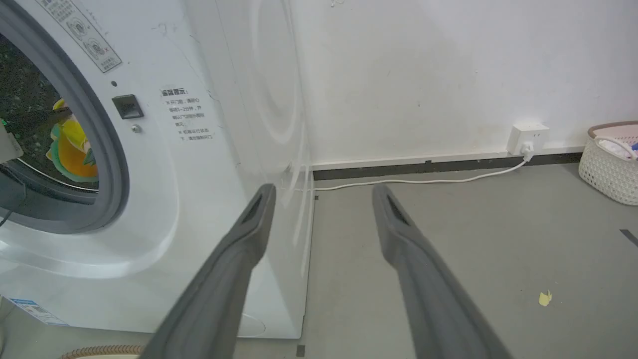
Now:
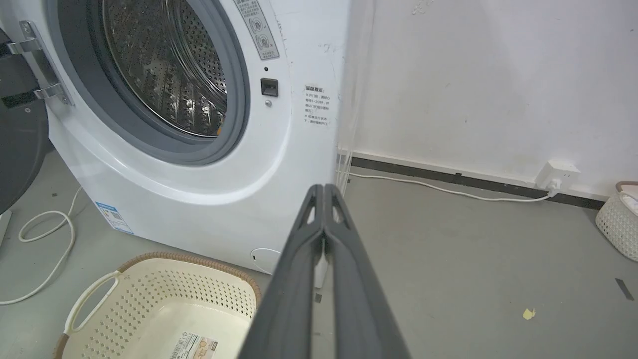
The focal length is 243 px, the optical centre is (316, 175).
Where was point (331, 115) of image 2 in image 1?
[212, 124]
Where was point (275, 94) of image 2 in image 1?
[139, 115]
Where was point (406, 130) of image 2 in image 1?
[361, 130]
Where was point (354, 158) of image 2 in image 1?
[316, 172]
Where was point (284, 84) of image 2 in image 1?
[142, 97]
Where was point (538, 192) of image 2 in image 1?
[514, 160]
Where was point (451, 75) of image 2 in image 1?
[389, 61]
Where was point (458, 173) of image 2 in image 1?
[428, 161]
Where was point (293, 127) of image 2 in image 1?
[173, 152]
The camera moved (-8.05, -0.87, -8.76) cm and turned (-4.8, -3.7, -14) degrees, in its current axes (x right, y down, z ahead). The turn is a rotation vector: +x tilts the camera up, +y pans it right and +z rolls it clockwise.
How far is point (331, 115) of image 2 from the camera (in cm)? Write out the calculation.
In image 1: (212, 124)
Lens distortion: small
Corrected for the turn = (212, 124) rotated by (4.8, 3.7, 14) degrees = (245, 82)
Parallax in x = 245 - 331 = -86 px
Pixels from centre = 245 - 316 = -71 px
Depth = (focal length * move right - pixels from centre * move ahead) / parallax = (243 * (-8.05) - (-71) * (-8.76)) / (-86) = (-1956.15 - 621.96) / (-86) = -2578.11 / (-86) = 30.0 cm
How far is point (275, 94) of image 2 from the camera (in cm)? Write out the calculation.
In image 1: (139, 115)
Lens distortion: small
Corrected for the turn = (139, 115) rotated by (4.8, 3.7, 14) degrees = (178, 57)
Parallax in x = 178 - 275 = -97 px
Pixels from centre = 178 - 316 = -138 px
Depth = (focal length * move right - pixels from centre * move ahead) / parallax = (243 * (-8.05) - (-138) * (-8.76)) / (-97) = (-1956.15 - 1208.88) / (-97) = -3165.03 / (-97) = 32.6 cm
